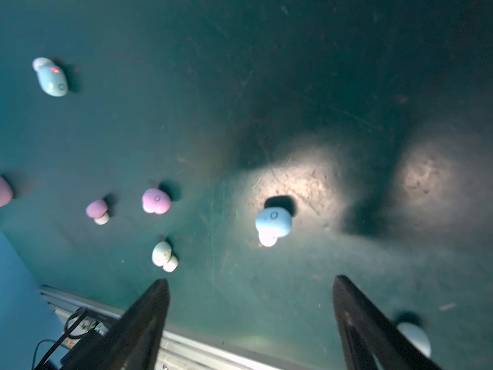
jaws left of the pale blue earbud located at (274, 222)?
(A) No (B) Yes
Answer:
B
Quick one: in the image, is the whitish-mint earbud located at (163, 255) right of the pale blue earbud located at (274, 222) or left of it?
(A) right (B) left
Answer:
B
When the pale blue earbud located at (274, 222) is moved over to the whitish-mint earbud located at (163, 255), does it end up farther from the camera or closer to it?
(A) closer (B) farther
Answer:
B
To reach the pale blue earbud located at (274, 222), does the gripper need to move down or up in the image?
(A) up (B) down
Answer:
A
